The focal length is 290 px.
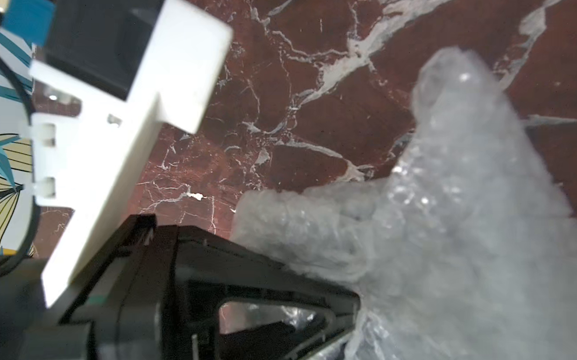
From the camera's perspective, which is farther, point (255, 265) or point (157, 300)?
point (255, 265)

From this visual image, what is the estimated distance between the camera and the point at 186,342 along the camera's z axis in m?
0.09

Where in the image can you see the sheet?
(470,266)

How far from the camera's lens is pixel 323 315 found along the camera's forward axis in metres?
0.12

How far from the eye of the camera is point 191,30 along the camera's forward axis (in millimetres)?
83

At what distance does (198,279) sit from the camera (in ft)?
0.29

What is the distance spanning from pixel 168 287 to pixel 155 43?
0.206 feet

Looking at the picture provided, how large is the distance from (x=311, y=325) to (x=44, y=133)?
118 millimetres

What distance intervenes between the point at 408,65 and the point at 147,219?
6.67 inches

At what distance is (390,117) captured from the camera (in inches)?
7.70

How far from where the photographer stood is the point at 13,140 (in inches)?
19.15

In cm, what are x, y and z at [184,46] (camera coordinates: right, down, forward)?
(-2.9, -3.5, 8.2)

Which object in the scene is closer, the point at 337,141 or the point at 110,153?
the point at 110,153

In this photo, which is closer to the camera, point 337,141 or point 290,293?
point 290,293

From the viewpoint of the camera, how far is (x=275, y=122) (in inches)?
9.22

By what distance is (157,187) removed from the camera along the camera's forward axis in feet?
0.99

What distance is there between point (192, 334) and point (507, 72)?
188 mm

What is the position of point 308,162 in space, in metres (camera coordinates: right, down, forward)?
(0.013, -0.011, 0.220)
